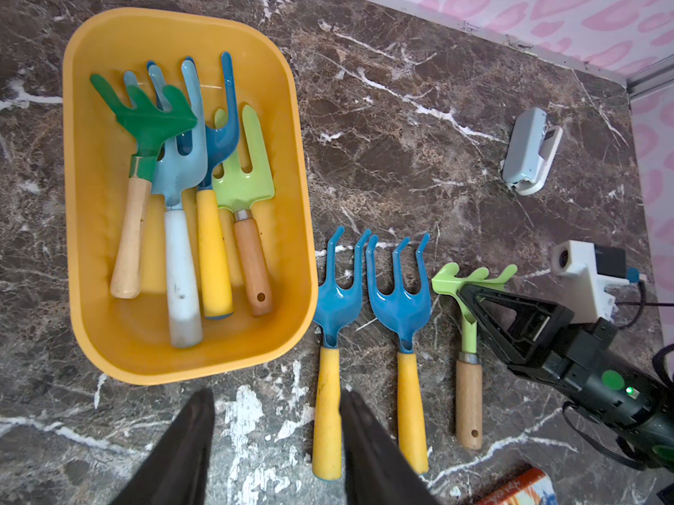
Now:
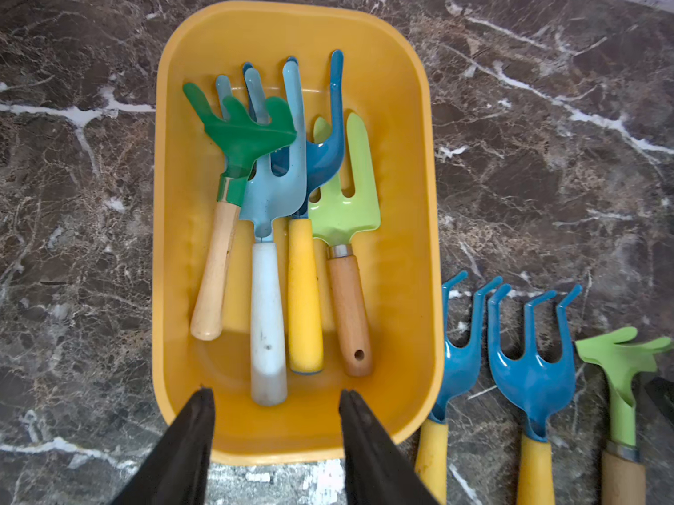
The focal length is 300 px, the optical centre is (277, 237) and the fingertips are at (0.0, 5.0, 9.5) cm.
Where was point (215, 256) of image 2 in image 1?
[130, 225]
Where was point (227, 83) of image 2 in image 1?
[133, 78]
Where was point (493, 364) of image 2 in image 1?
[372, 300]
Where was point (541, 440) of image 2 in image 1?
[408, 352]
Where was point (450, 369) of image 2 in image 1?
[339, 306]
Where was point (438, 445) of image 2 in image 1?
[331, 366]
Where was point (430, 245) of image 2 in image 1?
[303, 203]
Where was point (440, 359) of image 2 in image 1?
[315, 289]
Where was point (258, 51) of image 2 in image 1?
[158, 51]
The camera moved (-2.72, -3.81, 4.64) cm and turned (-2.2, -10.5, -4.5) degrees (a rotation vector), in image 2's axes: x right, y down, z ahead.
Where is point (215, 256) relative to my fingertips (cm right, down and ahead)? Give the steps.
Same point in image 1: (130, 225)
Lens distortion: small
Corrected for the turn = (130, 225) rotated by (2.2, 10.5, 4.5) degrees = (195, 206)
Shift in y = 206 - 256 = -50 px
Pixels from centre = 206 - 237 = -31 px
Depth = (focal length * move down - pixels from centre * move ahead) / shift = (300 * (-3.81) - (-31) * 4.64) / (-50) = (-1143 - (-143.84)) / (-50) = -999.16 / (-50) = 20.0 cm
Right of the camera = (x - centre x) * depth / focal length = (215 - 277) * 20.0 / 300 = -4.1 cm
Down from the camera = (y - centre y) * depth / focal length = (256 - 237) * 20.0 / 300 = 1.3 cm
Offset = (right, down, depth) - fingertips = (-4.1, 1.3, 20.0) - (0.0, 5.0, 9.5) = (-4.1, -3.7, 10.5) cm
Between the fingers? no
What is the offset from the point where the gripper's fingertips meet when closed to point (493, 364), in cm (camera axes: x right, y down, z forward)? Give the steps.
Same point in image 1: (372, 300)
Lens distortion: small
Corrected for the turn = (372, 300) rotated by (2.2, 10.5, 4.5) degrees = (430, 302)
Shift in x = 430 - 493 = -63 px
Pixels from centre = 430 - 277 = 153 px
Depth = (focal length * move right - pixels from centre * move ahead) / shift = (300 * (-2.72) - 153 * 4.64) / (-63) = (-816 - 709.92) / (-63) = -1525.92 / (-63) = 24.2 cm
Right of the camera ≈ 17.5 cm
Down from the camera ≈ 9.7 cm
Offset = (right, down, depth) - fingertips = (17.5, 9.7, 24.2) - (0.0, 5.0, 9.5) = (17.5, 4.7, 14.7) cm
Between the fingers? no
